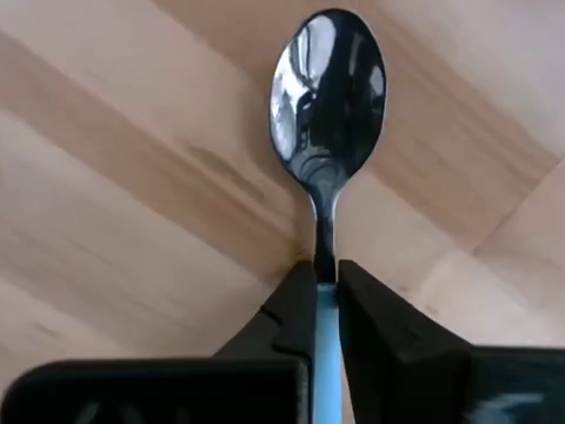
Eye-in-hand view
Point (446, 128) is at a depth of 10.9cm.
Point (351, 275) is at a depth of 9.3cm.
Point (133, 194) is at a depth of 10.9cm.
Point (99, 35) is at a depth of 9.6cm.
